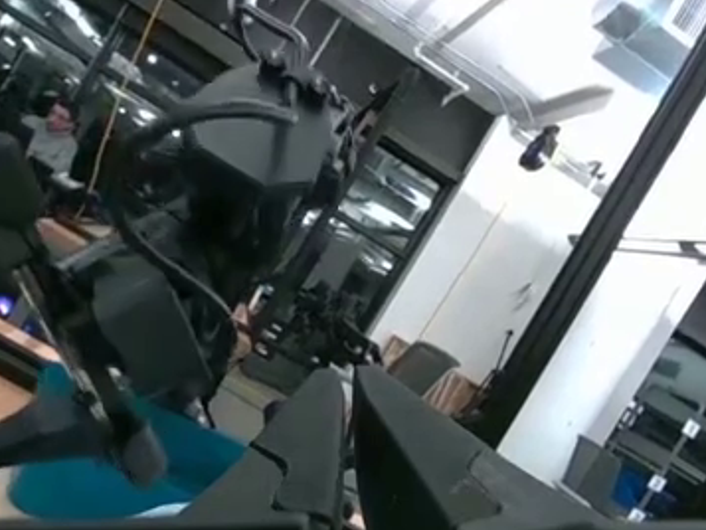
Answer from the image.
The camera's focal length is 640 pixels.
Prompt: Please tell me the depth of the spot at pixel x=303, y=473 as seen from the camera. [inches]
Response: 2.6

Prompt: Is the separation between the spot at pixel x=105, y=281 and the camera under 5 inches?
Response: no

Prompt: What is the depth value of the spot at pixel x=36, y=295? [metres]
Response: 0.268

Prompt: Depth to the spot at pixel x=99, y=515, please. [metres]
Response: 0.499

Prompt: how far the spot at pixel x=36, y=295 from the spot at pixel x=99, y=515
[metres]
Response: 0.308

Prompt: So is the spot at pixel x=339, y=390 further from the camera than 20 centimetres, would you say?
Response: no

